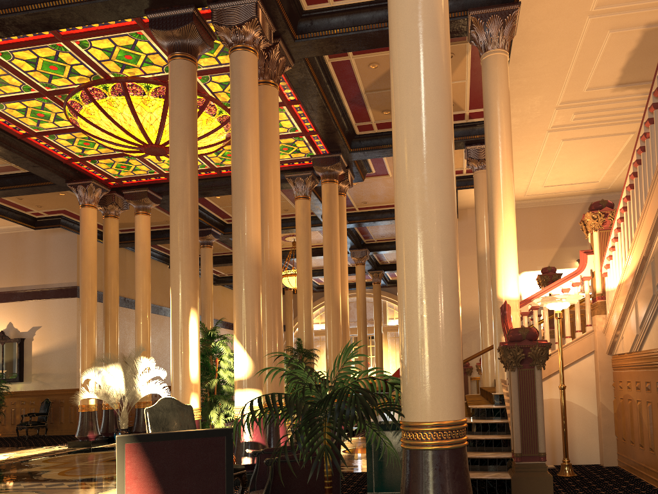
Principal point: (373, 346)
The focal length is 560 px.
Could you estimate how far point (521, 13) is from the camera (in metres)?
8.01

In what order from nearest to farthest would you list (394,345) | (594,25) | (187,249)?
(187,249) < (594,25) < (394,345)

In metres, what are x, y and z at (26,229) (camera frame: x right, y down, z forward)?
(-10.48, -3.51, 16.80)

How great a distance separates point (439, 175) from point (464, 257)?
14.4 meters

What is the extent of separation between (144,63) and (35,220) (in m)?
9.51

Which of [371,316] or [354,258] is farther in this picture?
[371,316]

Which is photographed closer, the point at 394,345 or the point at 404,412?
the point at 404,412

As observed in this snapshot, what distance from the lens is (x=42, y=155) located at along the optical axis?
1155cm

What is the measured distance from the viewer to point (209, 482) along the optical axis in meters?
3.28

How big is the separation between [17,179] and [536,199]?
44.3ft

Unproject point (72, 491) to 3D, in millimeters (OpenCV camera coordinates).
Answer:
(-3544, 1723, 6642)

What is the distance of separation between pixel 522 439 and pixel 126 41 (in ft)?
25.5

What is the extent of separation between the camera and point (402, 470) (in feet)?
10.0

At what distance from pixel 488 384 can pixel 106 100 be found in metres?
8.55

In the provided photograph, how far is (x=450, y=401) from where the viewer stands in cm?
295

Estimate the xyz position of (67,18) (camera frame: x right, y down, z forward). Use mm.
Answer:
(-3922, -4143, 7072)

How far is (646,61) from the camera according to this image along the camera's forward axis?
370 inches

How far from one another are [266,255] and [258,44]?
265 centimetres

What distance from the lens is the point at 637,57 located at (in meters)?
9.28

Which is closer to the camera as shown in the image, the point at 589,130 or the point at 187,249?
the point at 187,249

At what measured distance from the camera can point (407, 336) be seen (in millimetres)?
3021

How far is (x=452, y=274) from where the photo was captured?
303 cm

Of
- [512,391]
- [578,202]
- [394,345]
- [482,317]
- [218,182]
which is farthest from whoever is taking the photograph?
[394,345]
